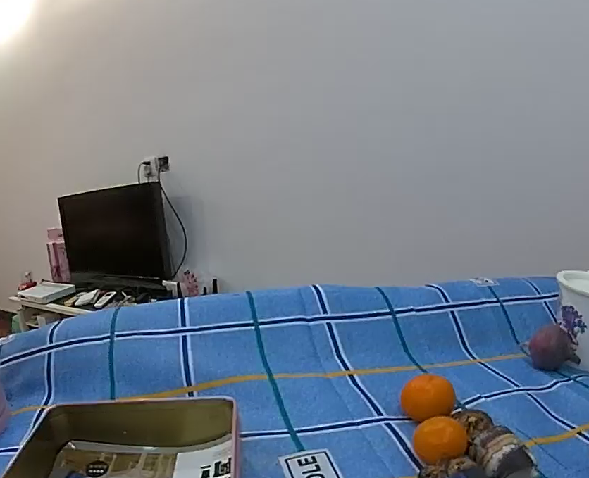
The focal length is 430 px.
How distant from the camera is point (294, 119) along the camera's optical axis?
156.4cm

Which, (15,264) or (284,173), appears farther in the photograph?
(15,264)

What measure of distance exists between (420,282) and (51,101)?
2.28 meters

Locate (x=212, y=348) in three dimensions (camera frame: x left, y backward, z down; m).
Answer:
(0.083, -0.417, 0.108)

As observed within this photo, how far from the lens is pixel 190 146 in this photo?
180.3cm

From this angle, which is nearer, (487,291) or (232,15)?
(487,291)

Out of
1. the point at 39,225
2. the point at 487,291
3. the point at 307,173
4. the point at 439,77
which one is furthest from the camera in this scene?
the point at 39,225

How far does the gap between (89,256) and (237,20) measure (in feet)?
4.42

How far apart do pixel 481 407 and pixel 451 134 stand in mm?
1152

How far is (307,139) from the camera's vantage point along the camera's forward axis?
1555 mm

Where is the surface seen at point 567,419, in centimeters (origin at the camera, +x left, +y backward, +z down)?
(-24.5, -30.0, 14.0)

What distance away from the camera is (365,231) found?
4.942ft

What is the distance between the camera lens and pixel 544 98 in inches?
45.03

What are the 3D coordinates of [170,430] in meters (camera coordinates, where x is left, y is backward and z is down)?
(0.092, -0.285, 0.139)

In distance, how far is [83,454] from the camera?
269 mm

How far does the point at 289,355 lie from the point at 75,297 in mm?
1900

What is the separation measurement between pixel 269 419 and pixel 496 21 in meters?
1.40

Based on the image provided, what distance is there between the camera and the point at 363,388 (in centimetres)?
37.5

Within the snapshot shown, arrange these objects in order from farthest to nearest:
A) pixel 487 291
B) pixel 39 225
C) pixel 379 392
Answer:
pixel 39 225, pixel 487 291, pixel 379 392

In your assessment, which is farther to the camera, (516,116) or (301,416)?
(516,116)

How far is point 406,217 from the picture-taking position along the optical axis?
4.682 feet

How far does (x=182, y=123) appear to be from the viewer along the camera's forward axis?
1805 millimetres

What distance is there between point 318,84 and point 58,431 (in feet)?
4.75
